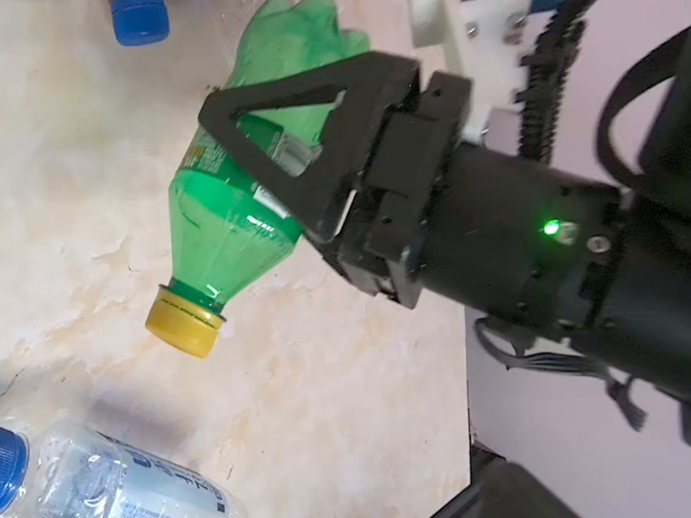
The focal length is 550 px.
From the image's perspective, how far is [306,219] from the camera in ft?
0.627

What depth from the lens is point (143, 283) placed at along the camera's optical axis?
0.324 m

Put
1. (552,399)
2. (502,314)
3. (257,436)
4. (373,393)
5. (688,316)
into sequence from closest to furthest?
(688,316) → (502,314) → (257,436) → (373,393) → (552,399)

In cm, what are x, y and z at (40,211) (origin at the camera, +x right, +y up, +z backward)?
(-16.2, 2.3, -26.7)

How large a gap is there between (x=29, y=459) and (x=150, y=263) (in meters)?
0.119

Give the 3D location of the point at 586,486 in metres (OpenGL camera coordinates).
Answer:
(0.238, -0.215, -0.687)

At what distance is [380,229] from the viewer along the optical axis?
0.189m

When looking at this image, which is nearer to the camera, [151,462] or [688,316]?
[688,316]

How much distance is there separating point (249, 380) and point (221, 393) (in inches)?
1.04

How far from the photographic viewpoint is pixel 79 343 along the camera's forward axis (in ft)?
0.959

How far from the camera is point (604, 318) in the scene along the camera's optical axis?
0.658 feet

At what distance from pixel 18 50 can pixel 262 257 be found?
170 millimetres

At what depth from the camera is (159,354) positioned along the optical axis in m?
0.337

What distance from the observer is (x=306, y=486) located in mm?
459

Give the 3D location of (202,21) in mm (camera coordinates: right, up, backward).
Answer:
(-94, 147, -338)

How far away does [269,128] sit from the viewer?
21.8cm

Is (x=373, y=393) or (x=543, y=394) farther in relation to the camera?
(x=543, y=394)

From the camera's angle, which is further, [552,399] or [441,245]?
[552,399]

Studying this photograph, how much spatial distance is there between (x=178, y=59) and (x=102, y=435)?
8.39 inches

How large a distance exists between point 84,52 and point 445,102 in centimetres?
20.5

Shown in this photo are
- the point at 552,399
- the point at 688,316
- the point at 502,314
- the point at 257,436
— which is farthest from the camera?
the point at 552,399

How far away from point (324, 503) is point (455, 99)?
0.370 m

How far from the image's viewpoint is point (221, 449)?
0.384 metres
